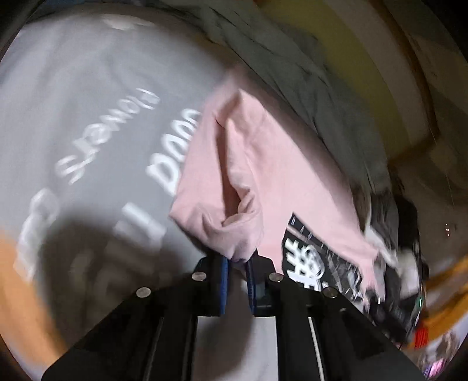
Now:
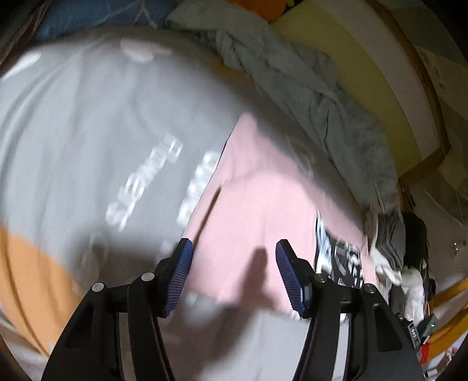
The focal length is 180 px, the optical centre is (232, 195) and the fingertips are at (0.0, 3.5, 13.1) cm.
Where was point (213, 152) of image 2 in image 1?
[194, 111]
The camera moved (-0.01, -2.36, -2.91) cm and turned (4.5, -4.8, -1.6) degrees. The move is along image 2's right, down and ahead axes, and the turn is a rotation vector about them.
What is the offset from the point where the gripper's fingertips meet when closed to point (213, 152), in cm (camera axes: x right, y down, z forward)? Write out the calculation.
Match in image 1: (194, 111)
Lens distortion: too large to triangulate
Depth by eye ~ 18.4 cm
Right of the camera ~ -2.1 cm
Down from the camera ~ -4.5 cm
Offset = (right, down, depth) - fingertips = (-2.1, -4.5, 18.4) - (0.0, 3.5, 13.1) = (-2.1, -8.0, 5.3) cm
Between the fingers? no
